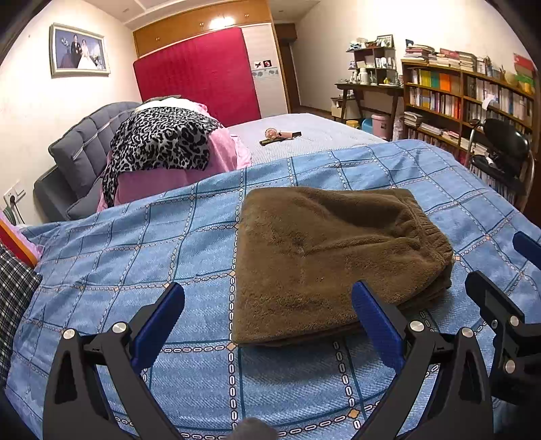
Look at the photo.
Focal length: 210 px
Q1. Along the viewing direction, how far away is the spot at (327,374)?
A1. About 18.5 centimetres.

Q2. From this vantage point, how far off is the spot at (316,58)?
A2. About 336.8 centimetres.

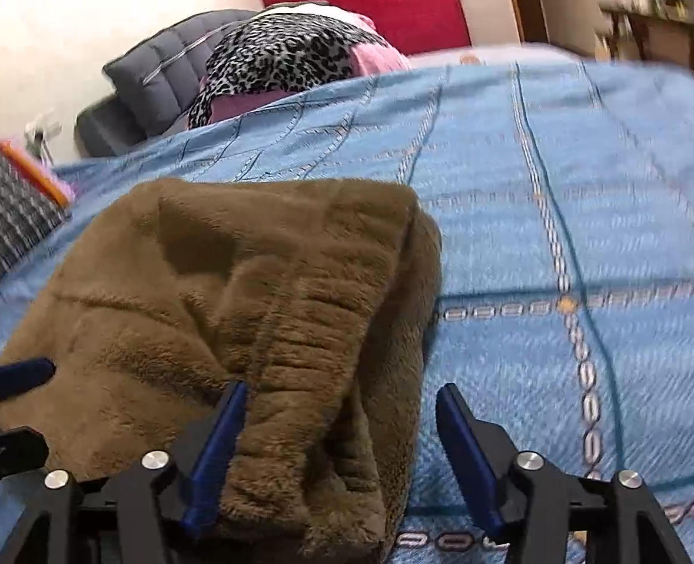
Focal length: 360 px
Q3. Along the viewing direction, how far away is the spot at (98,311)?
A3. About 16.2 centimetres.

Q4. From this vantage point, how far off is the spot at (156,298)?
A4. About 16.0 centimetres.

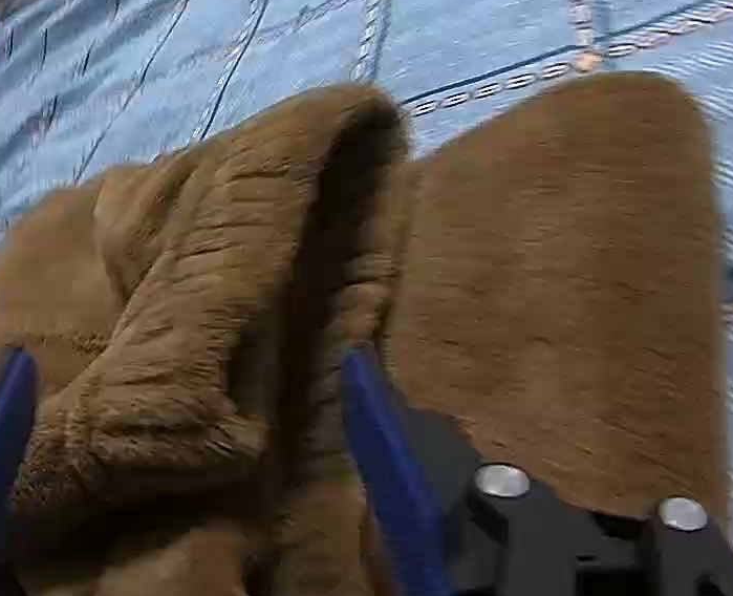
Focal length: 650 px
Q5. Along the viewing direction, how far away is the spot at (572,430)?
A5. About 13.9 centimetres.

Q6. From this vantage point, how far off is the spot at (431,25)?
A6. About 33.6 centimetres.

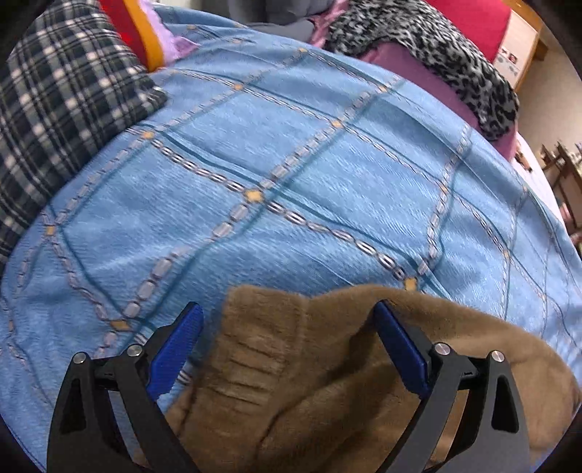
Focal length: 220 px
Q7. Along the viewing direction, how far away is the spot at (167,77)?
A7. About 23.1 centimetres.

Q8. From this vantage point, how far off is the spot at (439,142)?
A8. About 20.7 centimetres.

